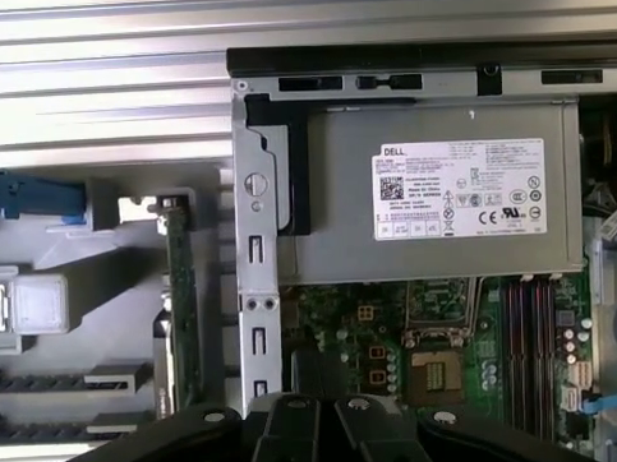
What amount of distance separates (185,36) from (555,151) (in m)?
0.27

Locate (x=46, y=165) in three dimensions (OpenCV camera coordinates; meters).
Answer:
(-0.196, -0.049, 0.364)

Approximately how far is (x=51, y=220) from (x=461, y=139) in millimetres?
291

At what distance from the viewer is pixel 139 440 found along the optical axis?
0.10 metres

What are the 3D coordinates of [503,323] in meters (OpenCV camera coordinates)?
(0.142, 0.067, 0.376)

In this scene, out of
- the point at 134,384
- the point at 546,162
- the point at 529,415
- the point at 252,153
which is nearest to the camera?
the point at 252,153

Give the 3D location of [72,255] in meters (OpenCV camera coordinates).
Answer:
(-0.174, 0.018, 0.362)

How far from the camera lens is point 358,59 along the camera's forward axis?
211 mm

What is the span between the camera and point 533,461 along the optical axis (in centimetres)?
9.3

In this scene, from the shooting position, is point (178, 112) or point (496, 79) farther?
point (178, 112)

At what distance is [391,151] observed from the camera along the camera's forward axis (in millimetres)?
224

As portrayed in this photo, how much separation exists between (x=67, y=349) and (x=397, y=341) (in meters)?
0.24

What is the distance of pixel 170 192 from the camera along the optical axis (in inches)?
12.94

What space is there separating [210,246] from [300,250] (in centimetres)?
16.7

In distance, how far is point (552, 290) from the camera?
375mm

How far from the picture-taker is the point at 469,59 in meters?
0.21

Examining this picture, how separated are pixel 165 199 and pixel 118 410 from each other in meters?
0.17

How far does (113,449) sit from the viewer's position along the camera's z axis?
0.09 m

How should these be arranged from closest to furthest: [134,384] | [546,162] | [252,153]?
[252,153]
[546,162]
[134,384]

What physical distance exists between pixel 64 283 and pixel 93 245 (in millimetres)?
140

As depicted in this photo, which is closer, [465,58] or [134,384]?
[465,58]

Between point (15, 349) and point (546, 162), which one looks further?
point (15, 349)

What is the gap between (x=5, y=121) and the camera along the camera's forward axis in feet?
1.19
